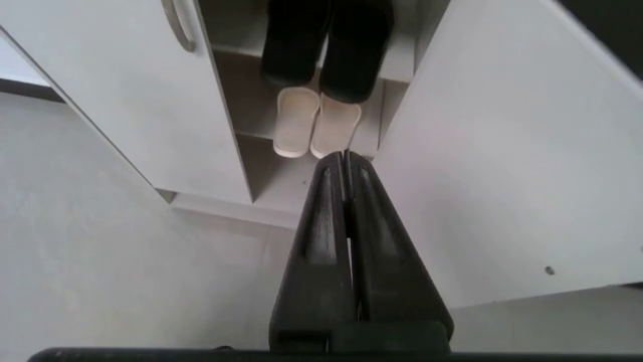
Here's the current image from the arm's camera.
From the lens, the spot at (192, 341) is about 820 mm away.
Looking at the spot at (229, 342) and the spot at (319, 49), the camera sits closer to the spot at (319, 49).
The scene depth at the spot at (263, 46) is 465 mm.
The distance separating the spot at (263, 46) and the spot at (229, 342) is roughly 709 mm.
The distance of the spot at (290, 38) from the spot at (319, 49) is about 43 mm.
